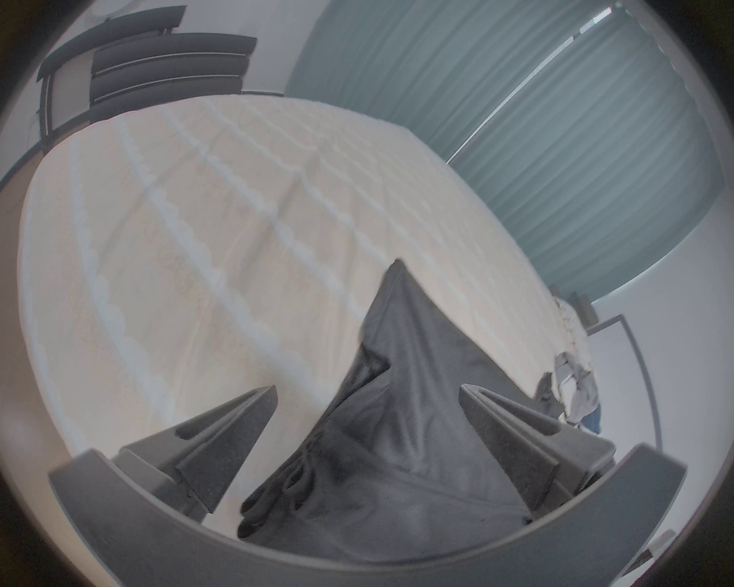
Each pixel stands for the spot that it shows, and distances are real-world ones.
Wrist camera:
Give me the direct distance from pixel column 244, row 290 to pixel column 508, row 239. 1.102 meters
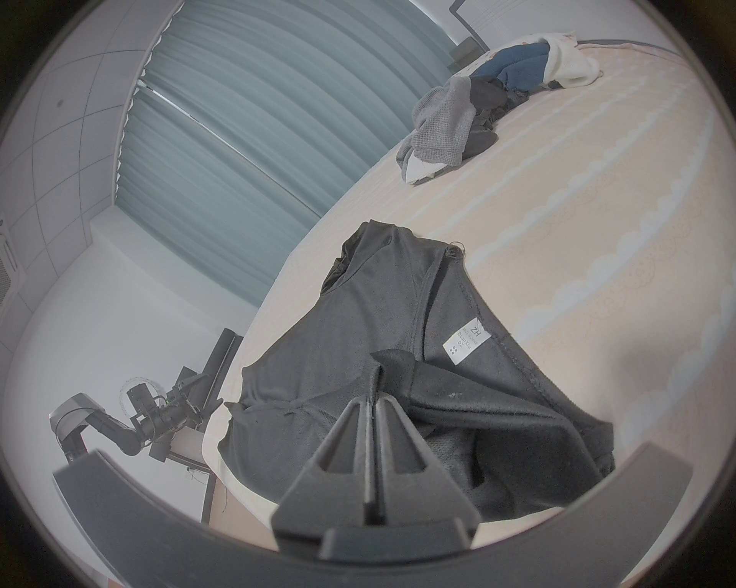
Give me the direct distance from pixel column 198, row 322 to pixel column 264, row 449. 2.385 meters
